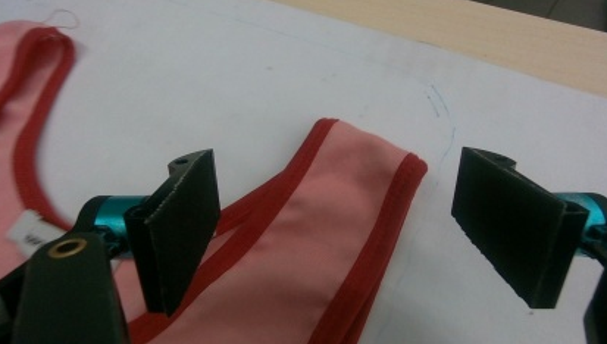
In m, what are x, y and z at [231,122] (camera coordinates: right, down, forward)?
(-0.037, -0.025, 0.164)

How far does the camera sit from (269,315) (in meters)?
0.118

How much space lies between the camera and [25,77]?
0.181 m

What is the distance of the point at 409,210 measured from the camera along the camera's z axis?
0.136 meters

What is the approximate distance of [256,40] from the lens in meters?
0.192

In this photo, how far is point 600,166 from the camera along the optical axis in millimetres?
140

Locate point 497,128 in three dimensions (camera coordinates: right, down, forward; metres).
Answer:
(0.093, -0.021, 0.152)

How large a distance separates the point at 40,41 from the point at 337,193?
0.634 ft

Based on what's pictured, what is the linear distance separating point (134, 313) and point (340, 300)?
0.072 meters

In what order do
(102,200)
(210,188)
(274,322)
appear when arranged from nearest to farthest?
(102,200), (210,188), (274,322)

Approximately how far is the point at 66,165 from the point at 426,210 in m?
0.175

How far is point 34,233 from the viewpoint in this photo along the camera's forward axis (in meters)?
0.144

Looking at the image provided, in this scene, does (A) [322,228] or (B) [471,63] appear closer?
(A) [322,228]

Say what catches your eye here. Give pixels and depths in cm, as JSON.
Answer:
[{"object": "strap", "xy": [338, 193], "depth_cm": 13.2}]

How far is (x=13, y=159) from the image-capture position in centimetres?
16.1

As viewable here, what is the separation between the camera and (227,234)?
0.135m

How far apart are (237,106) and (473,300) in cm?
13.8

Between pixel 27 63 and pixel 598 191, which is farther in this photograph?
pixel 27 63
